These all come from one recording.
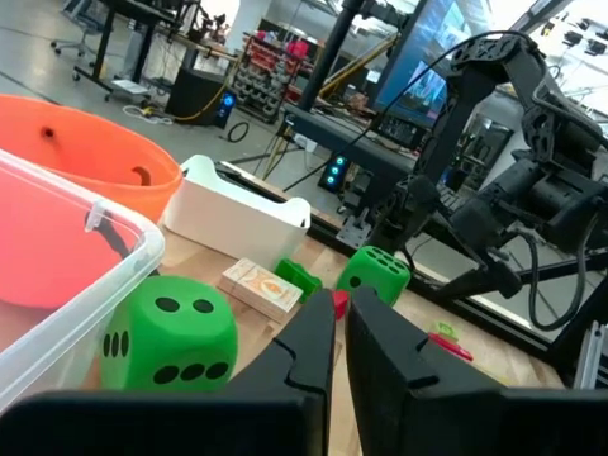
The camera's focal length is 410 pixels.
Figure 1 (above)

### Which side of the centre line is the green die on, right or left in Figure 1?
left

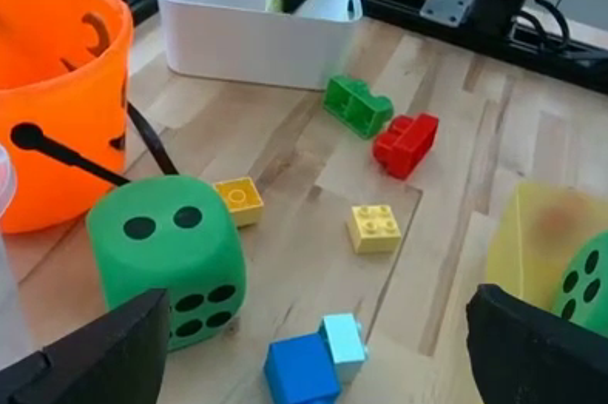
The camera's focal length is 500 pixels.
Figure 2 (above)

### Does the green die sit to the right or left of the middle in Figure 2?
left

